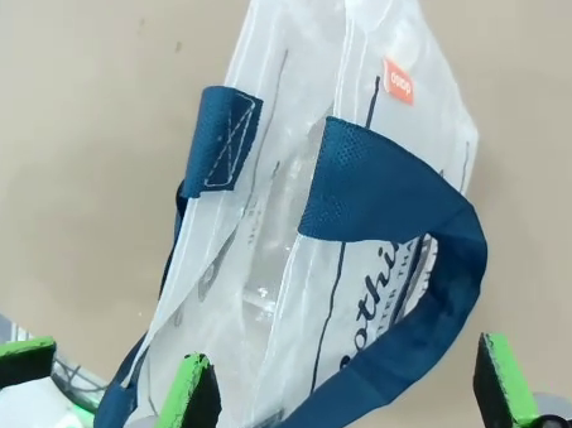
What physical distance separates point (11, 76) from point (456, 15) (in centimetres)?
53.3

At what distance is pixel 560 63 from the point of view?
1.218 feet

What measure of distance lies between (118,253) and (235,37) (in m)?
0.262

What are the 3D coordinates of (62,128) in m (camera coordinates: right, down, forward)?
(-0.264, -0.105, 0.493)

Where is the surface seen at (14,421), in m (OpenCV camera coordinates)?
(-0.434, 0.317, 0.583)

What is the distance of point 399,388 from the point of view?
25.3 centimetres

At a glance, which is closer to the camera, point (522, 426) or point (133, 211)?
point (522, 426)

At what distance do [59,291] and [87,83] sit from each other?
0.247 meters

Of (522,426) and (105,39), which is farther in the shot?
(105,39)

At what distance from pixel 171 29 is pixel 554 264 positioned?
45.7 centimetres

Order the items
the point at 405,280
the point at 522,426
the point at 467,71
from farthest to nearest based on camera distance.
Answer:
the point at 467,71 > the point at 405,280 > the point at 522,426

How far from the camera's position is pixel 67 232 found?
49.7cm

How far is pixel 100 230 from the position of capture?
486 mm

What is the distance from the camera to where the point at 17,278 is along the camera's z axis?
1.708 ft

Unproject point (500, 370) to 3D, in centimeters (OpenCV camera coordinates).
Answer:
(5.5, 4.0, 10.4)

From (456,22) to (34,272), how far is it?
0.553 metres

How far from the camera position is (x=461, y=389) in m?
0.406

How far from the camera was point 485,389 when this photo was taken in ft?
0.369

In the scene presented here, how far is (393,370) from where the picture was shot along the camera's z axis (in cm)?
25.8

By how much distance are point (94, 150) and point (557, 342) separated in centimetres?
53.1

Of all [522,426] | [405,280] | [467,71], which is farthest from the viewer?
[467,71]

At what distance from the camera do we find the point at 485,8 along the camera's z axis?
385mm

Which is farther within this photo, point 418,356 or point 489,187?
point 489,187
